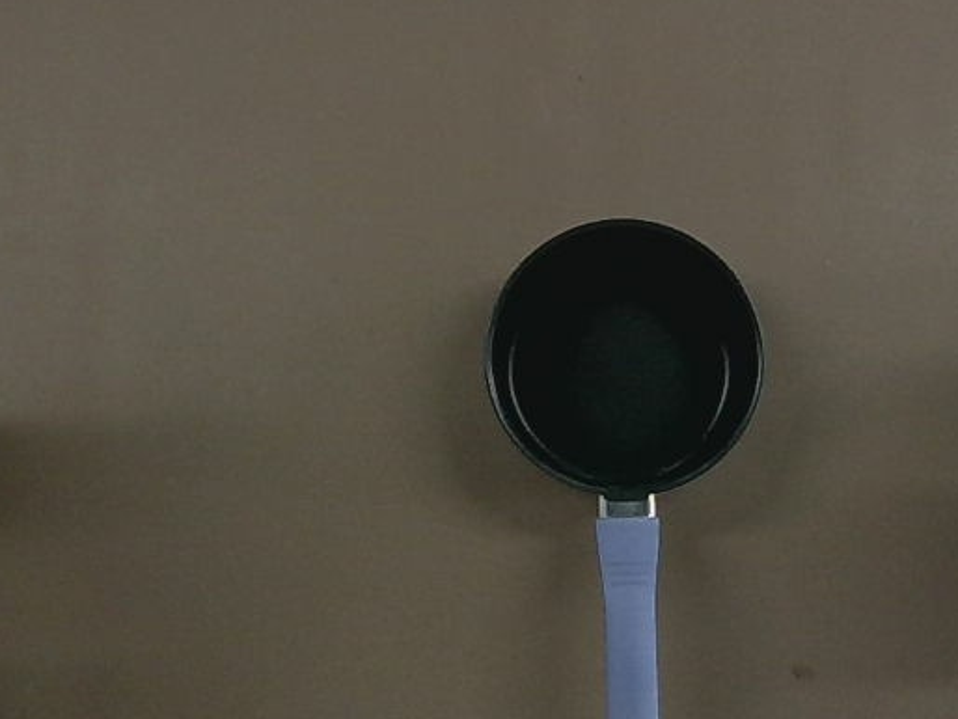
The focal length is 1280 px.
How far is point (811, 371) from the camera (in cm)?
88.1
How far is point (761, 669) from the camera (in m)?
0.85
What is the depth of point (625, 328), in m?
0.88
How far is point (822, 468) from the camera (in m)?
0.86
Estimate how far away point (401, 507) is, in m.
0.86
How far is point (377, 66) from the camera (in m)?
0.90
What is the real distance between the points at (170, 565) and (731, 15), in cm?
54.4
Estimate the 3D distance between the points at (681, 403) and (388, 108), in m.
0.29
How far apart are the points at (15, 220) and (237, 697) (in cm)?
36.1
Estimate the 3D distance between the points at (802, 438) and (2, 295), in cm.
55.3
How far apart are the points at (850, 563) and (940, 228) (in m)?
0.24
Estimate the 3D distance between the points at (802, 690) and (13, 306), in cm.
59.3
